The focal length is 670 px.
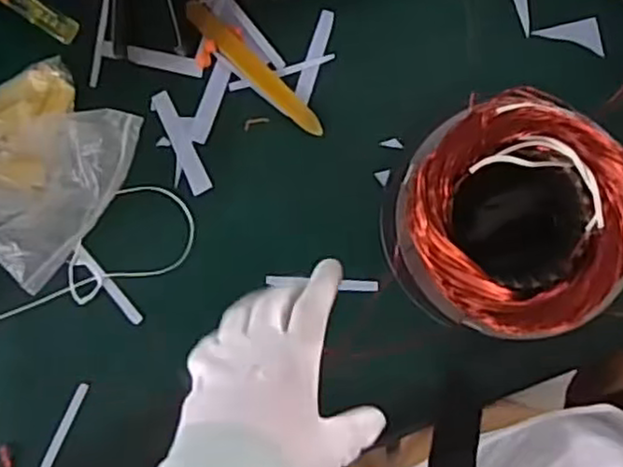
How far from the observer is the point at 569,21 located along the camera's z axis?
55.3cm

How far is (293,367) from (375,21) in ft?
1.083

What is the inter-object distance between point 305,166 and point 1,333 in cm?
32.1

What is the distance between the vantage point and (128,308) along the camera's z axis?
2.065ft

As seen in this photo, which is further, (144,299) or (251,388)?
(144,299)

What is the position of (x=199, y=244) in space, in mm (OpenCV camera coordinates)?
(-102, 9, 622)

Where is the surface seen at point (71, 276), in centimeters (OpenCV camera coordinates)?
(-21.9, 3.8, 62.7)

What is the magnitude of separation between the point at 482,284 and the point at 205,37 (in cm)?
33.8

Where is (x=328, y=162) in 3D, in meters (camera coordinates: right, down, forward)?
(0.015, -0.065, 0.606)

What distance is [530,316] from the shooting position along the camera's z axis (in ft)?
1.325

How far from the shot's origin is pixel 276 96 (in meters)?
0.588

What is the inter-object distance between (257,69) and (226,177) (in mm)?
101

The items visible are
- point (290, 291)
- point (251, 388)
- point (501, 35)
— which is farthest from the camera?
point (501, 35)

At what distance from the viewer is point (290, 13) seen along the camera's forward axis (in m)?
0.583

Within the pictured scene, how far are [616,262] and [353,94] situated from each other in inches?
11.39

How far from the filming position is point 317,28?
1.912 ft

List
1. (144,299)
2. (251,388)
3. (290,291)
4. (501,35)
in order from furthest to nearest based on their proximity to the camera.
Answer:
(144,299) > (501,35) > (290,291) > (251,388)

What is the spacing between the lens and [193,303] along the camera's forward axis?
0.628 m

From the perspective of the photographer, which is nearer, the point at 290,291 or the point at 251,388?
the point at 251,388

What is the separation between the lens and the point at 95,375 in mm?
636

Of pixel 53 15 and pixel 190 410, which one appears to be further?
pixel 53 15

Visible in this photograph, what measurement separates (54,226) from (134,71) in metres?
0.156

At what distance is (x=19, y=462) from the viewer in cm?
64.8
